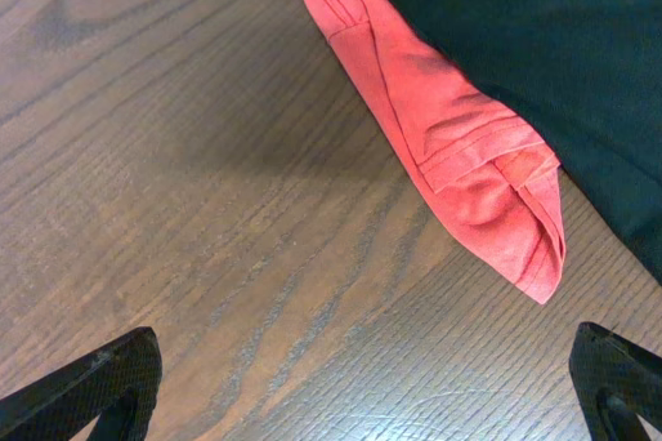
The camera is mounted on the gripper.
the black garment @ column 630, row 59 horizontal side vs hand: Right.
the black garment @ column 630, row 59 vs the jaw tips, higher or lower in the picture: Higher.
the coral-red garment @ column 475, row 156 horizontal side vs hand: Right.
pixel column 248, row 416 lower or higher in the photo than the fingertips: Lower.
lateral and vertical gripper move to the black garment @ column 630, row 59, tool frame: Right by 0.146 metres; up by 0.050 metres.
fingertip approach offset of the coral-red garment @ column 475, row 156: 0.133 metres.
